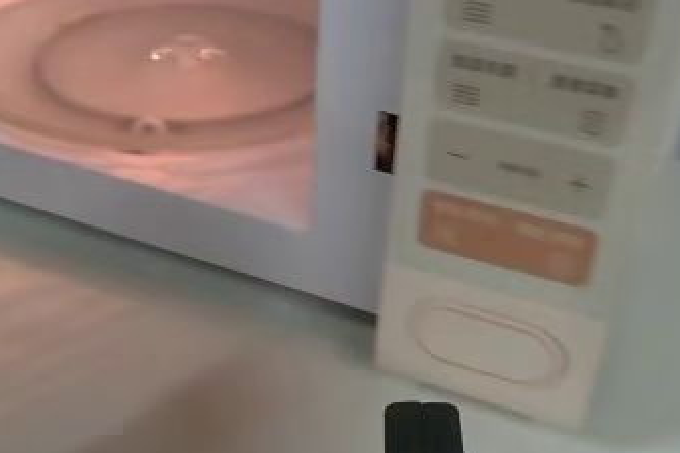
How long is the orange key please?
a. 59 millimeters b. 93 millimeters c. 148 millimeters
a. 59 millimeters

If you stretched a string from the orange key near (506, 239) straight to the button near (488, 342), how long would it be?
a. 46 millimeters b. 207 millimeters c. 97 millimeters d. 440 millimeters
a. 46 millimeters

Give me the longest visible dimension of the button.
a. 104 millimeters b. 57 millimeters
b. 57 millimeters

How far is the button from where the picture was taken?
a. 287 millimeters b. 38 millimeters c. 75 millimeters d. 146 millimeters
a. 287 millimeters

